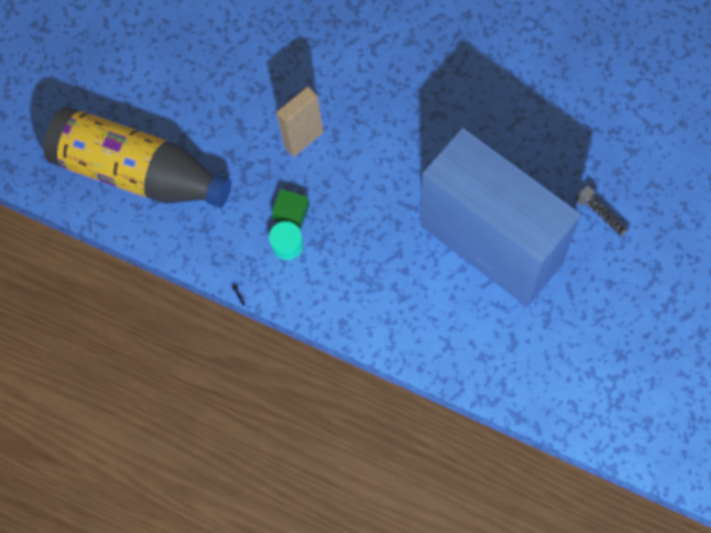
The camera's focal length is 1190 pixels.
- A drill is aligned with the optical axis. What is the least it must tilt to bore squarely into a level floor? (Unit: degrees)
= 19
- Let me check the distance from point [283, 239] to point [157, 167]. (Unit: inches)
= 5.3
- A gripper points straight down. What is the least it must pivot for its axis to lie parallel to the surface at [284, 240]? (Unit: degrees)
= 89
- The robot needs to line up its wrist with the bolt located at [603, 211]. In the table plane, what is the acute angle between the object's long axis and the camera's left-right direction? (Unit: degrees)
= 48
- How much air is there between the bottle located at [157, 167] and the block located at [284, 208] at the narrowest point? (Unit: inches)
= 1.8
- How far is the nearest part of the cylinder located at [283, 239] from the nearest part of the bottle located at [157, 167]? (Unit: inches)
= 2.1
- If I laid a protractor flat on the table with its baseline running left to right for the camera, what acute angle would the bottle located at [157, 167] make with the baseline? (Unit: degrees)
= 21
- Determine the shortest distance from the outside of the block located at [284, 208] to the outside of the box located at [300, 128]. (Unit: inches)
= 1.7
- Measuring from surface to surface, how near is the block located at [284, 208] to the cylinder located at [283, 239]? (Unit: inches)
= 0.2
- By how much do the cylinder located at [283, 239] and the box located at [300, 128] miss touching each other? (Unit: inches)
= 3.0
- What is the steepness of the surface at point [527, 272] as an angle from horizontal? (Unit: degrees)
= 90
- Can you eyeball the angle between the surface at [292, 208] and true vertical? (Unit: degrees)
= 89
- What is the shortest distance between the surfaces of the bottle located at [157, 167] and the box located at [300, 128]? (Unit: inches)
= 2.6
